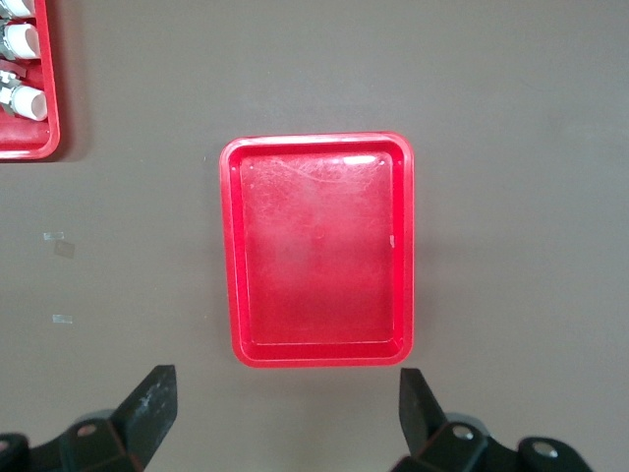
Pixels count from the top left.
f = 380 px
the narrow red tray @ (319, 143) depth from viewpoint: 52.2 cm.
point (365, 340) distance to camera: 58.1 cm.
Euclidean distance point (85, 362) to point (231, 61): 51.8 cm.
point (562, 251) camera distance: 55.3 cm.
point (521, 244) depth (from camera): 55.3 cm.
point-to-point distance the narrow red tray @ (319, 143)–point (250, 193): 12.5 cm.
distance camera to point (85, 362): 60.4 cm.
